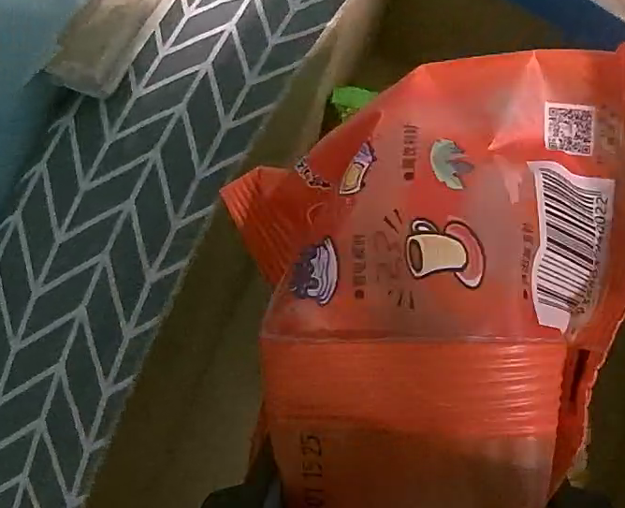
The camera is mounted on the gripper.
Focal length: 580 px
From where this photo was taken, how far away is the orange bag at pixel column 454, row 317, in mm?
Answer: 86 mm
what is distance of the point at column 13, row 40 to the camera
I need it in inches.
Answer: 8.7 in
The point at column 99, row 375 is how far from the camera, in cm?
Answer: 25.3 cm
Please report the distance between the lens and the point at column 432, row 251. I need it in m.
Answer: 0.089 m
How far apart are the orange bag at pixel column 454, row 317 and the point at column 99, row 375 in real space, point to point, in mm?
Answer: 213 mm
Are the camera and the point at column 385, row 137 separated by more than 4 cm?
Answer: yes
